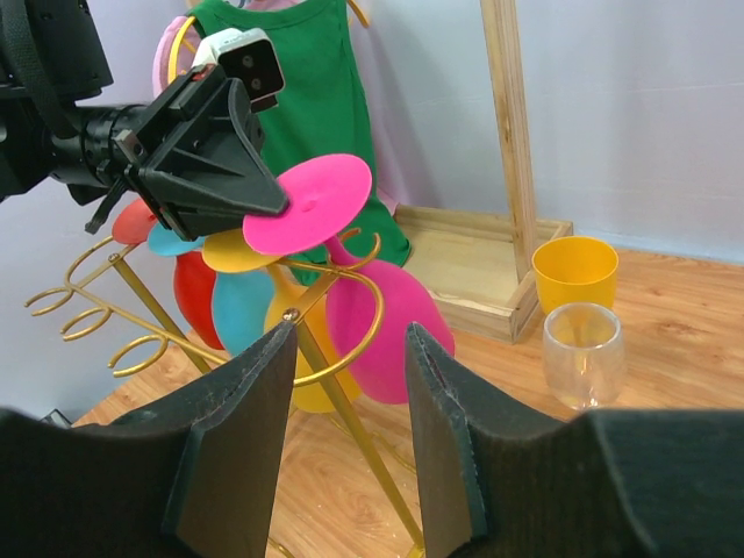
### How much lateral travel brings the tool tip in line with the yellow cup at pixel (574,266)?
23.6 centimeters right

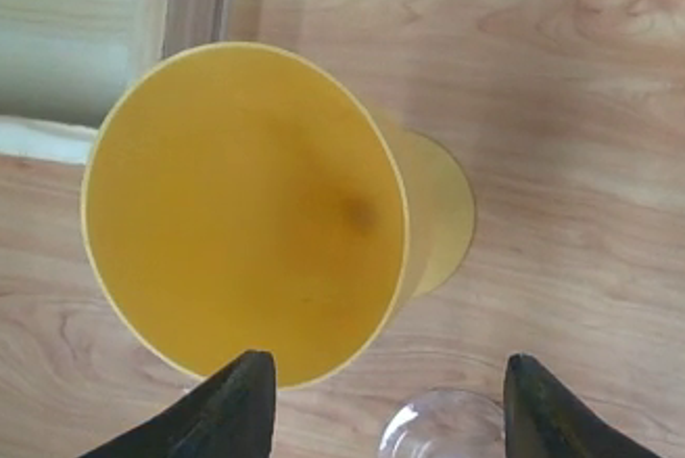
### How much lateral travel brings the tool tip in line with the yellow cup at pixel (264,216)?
4.5 centimeters left

